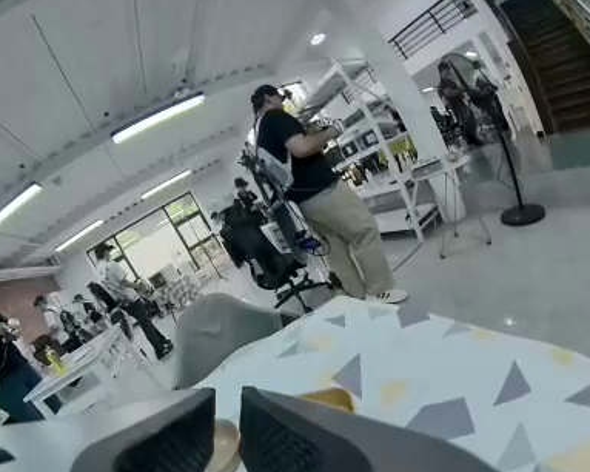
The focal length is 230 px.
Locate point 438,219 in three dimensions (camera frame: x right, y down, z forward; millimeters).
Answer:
(1647, -221, 2644)

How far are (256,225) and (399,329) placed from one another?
159.0 centimetres

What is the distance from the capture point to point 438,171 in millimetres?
1688

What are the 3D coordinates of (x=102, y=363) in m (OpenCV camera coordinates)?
(-1.074, 0.709, 0.900)

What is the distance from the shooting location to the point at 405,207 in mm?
3072

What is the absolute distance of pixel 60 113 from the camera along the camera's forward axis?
4.889 ft

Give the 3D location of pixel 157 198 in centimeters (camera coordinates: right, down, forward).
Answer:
(-254.9, -80.6, 395.6)

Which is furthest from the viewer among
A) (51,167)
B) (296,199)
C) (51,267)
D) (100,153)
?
(51,267)

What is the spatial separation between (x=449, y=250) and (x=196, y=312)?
2.09 metres

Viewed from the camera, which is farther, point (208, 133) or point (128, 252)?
point (208, 133)

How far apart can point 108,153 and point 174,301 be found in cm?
242.1

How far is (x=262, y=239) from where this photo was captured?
1.93m

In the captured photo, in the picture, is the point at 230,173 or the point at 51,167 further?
the point at 230,173

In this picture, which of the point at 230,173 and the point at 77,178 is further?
the point at 230,173

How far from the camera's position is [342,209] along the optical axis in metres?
1.48

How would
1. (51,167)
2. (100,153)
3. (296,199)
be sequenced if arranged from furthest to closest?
(100,153)
(51,167)
(296,199)

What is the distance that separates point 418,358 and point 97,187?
4.60 m

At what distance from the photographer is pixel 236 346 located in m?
0.85

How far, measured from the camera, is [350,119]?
2.58 m

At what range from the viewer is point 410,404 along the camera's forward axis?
28.3 centimetres

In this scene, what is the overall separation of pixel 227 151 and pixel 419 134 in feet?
11.73

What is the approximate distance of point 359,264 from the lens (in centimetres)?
164.1

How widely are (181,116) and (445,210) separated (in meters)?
3.60
